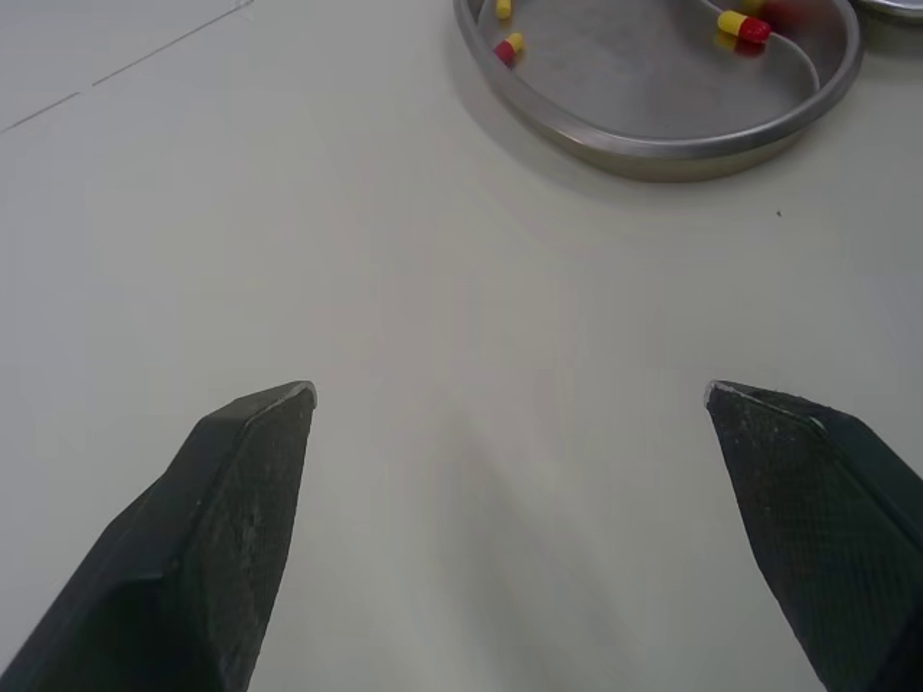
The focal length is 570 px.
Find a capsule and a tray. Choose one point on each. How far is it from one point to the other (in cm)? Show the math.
Capsule: at (752, 29), depth ≈ 22.6 cm
Tray: at (636, 85), depth ≈ 23.2 cm
Gap across the image ≈ 4.8 cm
Depth gap = 23.2 − 22.6 = 0.6 cm
Distance = √(gap across the image² + depth gap²) = √(4.8² + 0.6²) = 4.8 cm
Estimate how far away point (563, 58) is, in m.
0.247
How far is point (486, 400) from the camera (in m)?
0.186
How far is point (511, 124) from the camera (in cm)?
23.7
